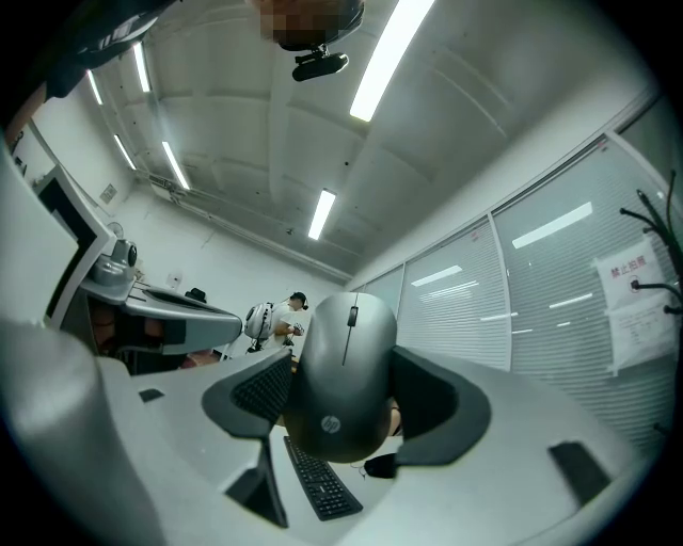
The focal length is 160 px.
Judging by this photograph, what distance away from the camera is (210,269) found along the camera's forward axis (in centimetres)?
290.2

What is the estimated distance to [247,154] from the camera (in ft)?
7.343

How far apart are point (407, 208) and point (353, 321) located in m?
2.517

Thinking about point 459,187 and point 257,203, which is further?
point 257,203

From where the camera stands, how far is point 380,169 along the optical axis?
6.563ft

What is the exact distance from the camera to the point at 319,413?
6.6 centimetres

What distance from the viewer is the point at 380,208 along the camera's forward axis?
2.576 meters

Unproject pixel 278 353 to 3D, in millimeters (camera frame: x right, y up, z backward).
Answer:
(-35, -45, -77)

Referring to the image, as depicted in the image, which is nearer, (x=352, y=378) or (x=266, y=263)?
(x=352, y=378)

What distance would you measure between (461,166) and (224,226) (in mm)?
4179

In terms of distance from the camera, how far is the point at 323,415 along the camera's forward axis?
0.065m

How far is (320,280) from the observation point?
140.45 inches

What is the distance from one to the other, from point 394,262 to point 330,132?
6.416 ft

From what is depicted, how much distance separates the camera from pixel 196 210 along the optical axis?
2.750 m

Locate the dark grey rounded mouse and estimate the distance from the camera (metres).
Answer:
(344, 369), 0.078 metres

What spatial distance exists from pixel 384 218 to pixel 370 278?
1117mm

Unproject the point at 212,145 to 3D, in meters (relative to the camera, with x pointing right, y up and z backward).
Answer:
(-2.462, 2.372, -2.081)

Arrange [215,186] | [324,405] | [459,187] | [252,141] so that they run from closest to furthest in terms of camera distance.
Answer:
[324,405] < [459,187] < [252,141] < [215,186]
